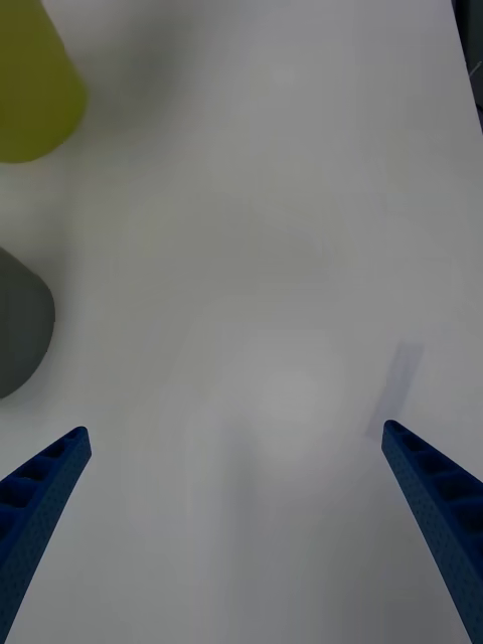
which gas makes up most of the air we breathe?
nitrogen

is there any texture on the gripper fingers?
yes, the blue fingers have a fine textured surface and a row of ribbed openings.

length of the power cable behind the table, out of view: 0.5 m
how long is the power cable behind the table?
the power cable is 0.5 m long.

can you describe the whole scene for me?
the camera looks down at a mostly empty, pale, slightly shiny surface. a yellow-green rounded object and a dark gray one are partly cut off along the left side, and two blue gripper fingers reach in from the bottom corners.

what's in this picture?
a pale tabletop with a yellow-green object and a dark gray object at the left edge, and two blue gripper fingers at the bottom.

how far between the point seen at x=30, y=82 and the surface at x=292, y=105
273 millimetres

